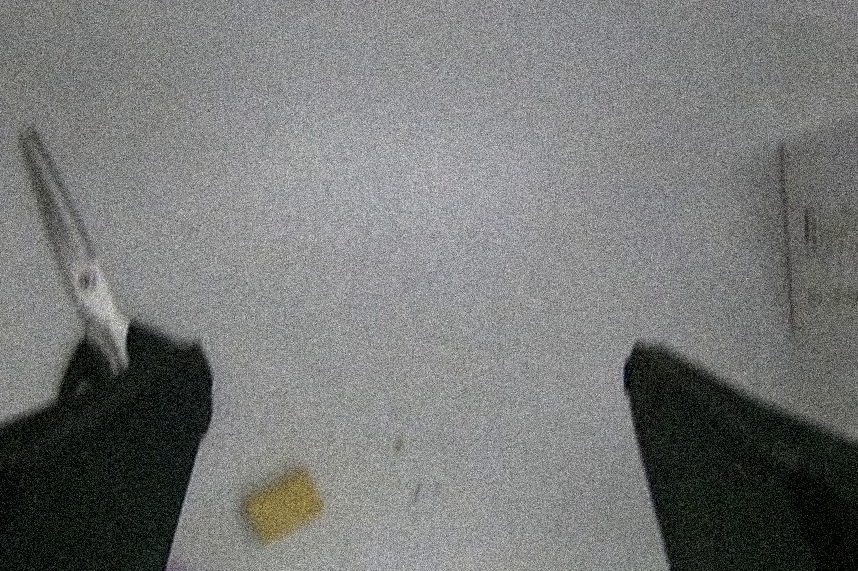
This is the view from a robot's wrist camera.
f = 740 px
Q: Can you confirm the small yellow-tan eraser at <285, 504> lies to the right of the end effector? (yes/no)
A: no
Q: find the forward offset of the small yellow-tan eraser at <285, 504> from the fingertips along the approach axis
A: Along the tool axis, the small yellow-tan eraser at <285, 504> sits beyond the tool tip by 5.3 cm.
